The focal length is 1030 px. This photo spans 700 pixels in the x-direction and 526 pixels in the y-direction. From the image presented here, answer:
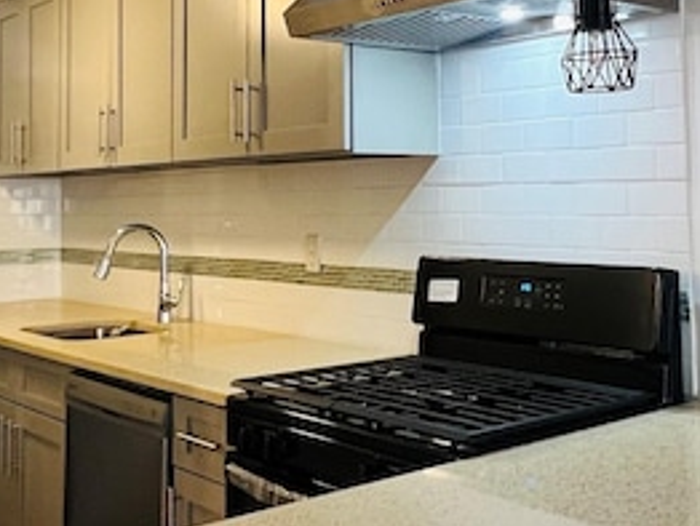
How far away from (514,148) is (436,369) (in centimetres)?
55

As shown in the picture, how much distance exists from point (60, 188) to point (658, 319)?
3153 mm

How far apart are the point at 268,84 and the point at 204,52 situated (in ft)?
1.11

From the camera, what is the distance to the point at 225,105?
284 centimetres

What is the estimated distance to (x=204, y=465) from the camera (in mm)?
2387

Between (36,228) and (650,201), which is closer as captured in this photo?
(650,201)

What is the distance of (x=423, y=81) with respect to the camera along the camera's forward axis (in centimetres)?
261

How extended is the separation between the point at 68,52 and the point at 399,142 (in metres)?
1.66

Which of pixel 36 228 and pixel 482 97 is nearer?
pixel 482 97

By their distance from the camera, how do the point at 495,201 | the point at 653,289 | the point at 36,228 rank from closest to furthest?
the point at 653,289 → the point at 495,201 → the point at 36,228

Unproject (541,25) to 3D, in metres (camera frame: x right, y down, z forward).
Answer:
(0.44, -0.54, 2.29)

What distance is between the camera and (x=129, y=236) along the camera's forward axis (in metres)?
4.08

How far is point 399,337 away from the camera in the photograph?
9.21 feet

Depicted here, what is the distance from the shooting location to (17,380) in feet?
10.8

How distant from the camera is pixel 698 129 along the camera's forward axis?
6.71 ft

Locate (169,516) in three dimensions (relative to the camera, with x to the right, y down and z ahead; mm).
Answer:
(-410, 573, 2510)

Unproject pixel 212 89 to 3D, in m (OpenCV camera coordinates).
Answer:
(-0.39, -0.49, 2.89)

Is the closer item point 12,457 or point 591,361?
point 591,361

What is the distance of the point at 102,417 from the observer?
2743 mm

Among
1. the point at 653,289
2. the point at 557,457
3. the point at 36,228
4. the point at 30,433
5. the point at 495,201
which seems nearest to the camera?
the point at 557,457

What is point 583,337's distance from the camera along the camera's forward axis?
219 cm

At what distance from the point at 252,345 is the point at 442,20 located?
124 centimetres

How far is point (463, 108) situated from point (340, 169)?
1.75ft
